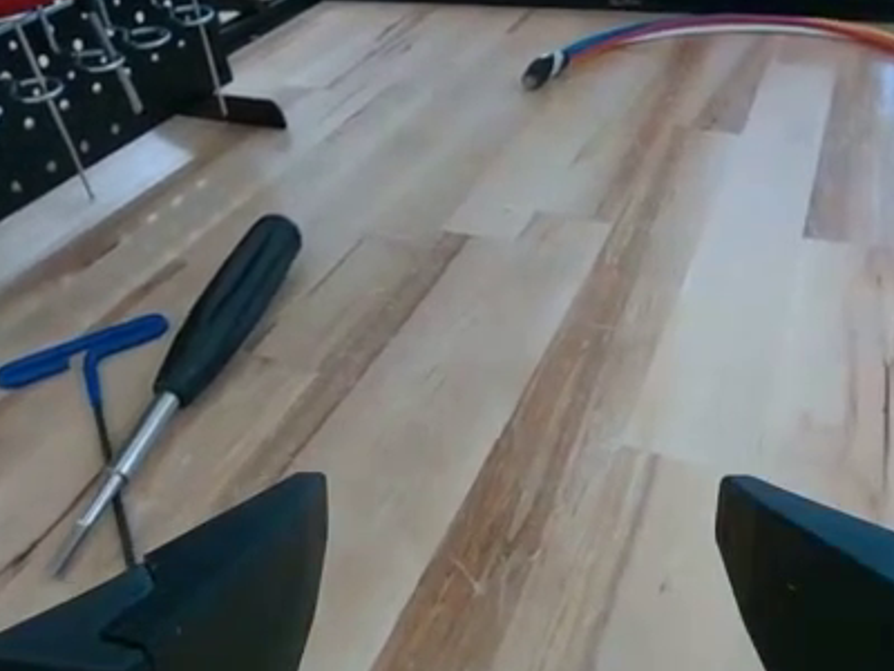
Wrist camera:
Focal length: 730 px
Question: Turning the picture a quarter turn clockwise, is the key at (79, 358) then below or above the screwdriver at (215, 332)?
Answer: above

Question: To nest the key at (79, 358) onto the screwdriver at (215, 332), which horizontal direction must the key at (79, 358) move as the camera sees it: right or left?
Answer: right

